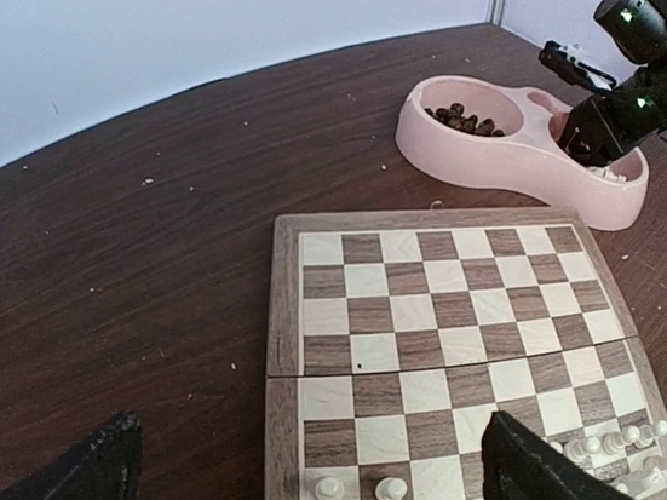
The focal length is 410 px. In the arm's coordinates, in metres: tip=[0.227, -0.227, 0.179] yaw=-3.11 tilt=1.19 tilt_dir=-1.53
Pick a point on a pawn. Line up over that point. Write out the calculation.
Pawn: pixel (391, 489)
Spot straight below the gripper: (316, 497)
Gap right in the picture ~ 0.041 m
Gap up in the picture ~ 0.003 m
Picture right, in the arm's axes = (cos(yaw), sin(yaw)) = (cos(-3.11), sin(-3.11)) = (-1.000, -0.032)
Picture up, in the arm's axes = (-sin(yaw), cos(yaw)) = (0.032, -1.000)
Move = gap right * picture right + gap up * picture up = 0.041 * (-1.000, -0.032) + 0.003 * (0.032, -1.000) = (-0.041, -0.004) m
Target = tip + move = (0.227, -0.227) + (-0.041, -0.004) = (0.186, -0.231) m
Length of the move = sqrt((-0.041)**2 + (-0.004)**2) = 0.041 m
Lined up before the move (within 0.02 m)? 0.041 >= 0.02, so no
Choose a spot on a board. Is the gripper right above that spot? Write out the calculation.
Board: pixel (418, 325)
Spot straight below the gripper: (316, 497)
Gap right in the picture ~ 0.070 m
Gap up in the picture ~ 0.113 m
Picture right, in the arm's axes = (cos(yaw), sin(yaw)) = (cos(-3.11), sin(-3.11)) = (-1.000, -0.032)
Picture up, in the arm's axes = (-sin(yaw), cos(yaw)) = (0.032, -1.000)
Move = gap right * picture right + gap up * picture up = 0.070 * (-1.000, -0.032) + 0.113 * (0.032, -1.000) = (-0.066, -0.115) m
Target = tip + move = (0.227, -0.227) + (-0.066, -0.115) = (0.161, -0.342) m
Length of the move = sqrt((-0.066)**2 + (-0.115)**2) = 0.133 m
Lined up (within 0.02 m)? 0.133 >= 0.02, so no
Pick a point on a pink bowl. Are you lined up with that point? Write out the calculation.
Pink bowl: pixel (523, 161)
Spot straight below the gripper: (316, 497)
Gap right in the picture ~ 0.209 m
Gap up in the picture ~ 0.283 m
Picture right, in the arm's axes = (cos(yaw), sin(yaw)) = (cos(-3.11), sin(-3.11)) = (-1.000, -0.032)
Picture up, in the arm's axes = (-sin(yaw), cos(yaw)) = (0.032, -1.000)
Move = gap right * picture right + gap up * picture up = 0.209 * (-1.000, -0.032) + 0.283 * (0.032, -1.000) = (-0.200, -0.290) m
Target = tip + move = (0.227, -0.227) + (-0.200, -0.290) = (0.027, -0.517) m
Length of the move = sqrt((-0.200)**2 + (-0.290)**2) = 0.352 m
Lined up (within 0.02 m)? 0.352 >= 0.02, so no
